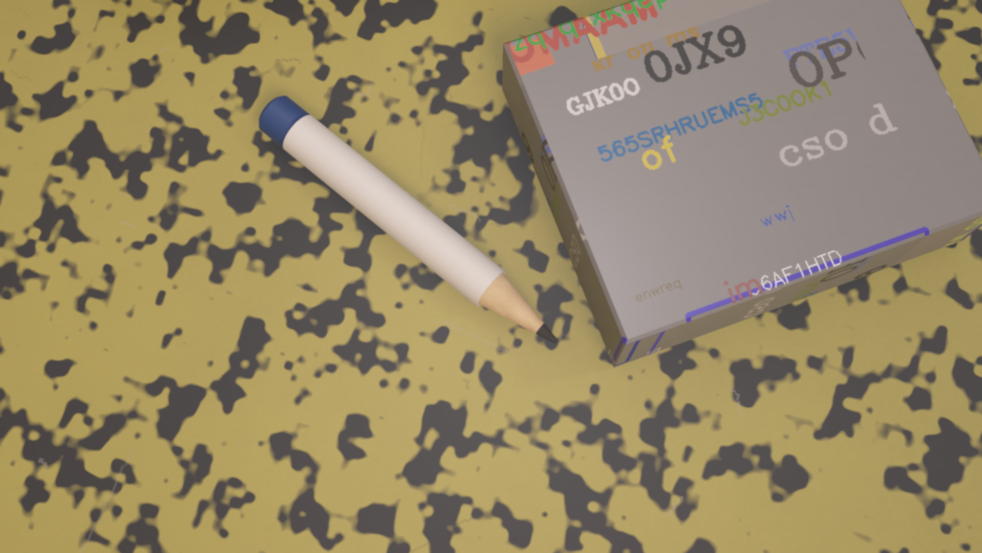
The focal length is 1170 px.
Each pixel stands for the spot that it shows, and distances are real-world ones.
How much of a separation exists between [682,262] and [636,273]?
0.010 m

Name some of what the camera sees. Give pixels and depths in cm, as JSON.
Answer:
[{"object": "pen", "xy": [397, 212], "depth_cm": 26.8}]

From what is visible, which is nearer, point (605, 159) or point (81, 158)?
point (605, 159)

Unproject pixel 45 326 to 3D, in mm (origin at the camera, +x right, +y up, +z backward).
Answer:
(-104, -12, -272)

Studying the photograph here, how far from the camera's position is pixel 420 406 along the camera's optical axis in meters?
0.266

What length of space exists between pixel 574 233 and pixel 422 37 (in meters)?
0.070

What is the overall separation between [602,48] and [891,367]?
3.87 inches

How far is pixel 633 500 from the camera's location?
0.261 m

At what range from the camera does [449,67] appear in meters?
0.289

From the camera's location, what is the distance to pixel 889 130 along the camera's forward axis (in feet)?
0.840

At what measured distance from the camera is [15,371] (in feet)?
0.882

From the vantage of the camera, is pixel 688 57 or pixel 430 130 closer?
pixel 688 57

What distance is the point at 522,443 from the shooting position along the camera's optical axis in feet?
0.866

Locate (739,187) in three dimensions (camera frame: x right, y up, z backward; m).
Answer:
(0.054, 0.019, -0.253)

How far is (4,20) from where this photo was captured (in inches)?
11.53

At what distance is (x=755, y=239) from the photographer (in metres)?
0.249

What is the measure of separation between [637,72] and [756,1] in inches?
1.28
